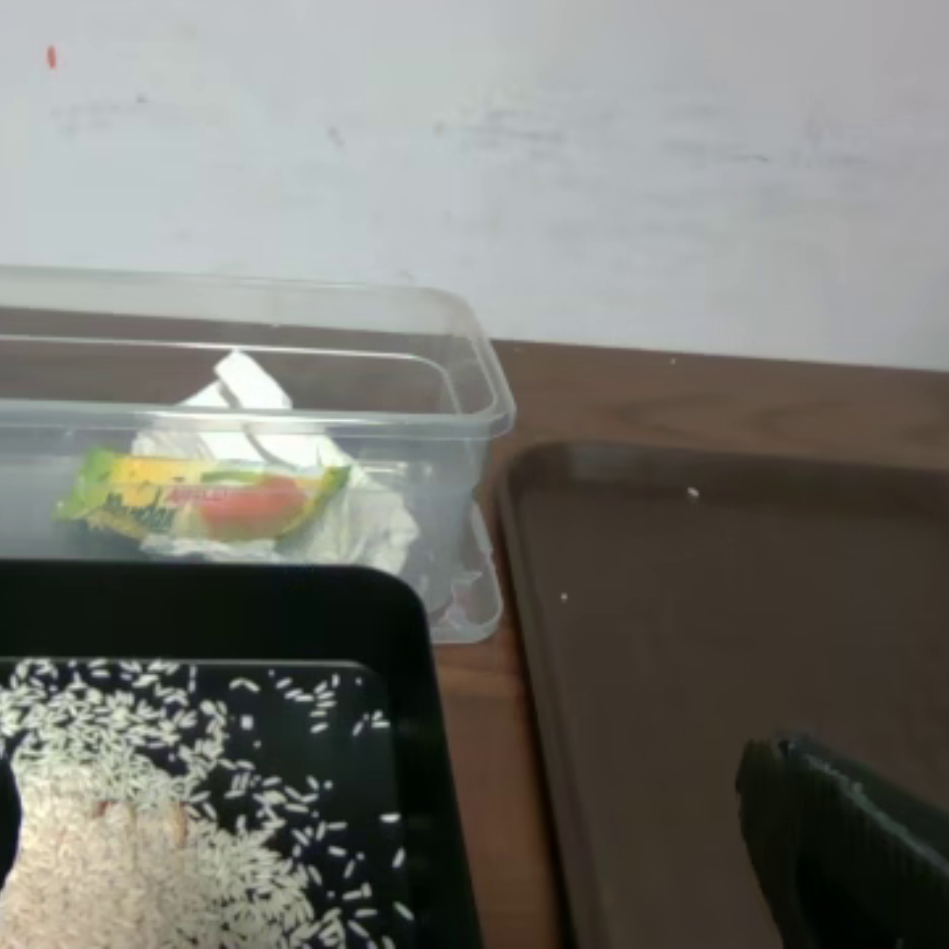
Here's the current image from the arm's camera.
The lateral shift required before the jaws line up with the brown tray near [763, 594] is 0.18 metres right.
Along the tool axis, the brown tray near [763, 594] sits beyond the tool tip by 0.26 metres.
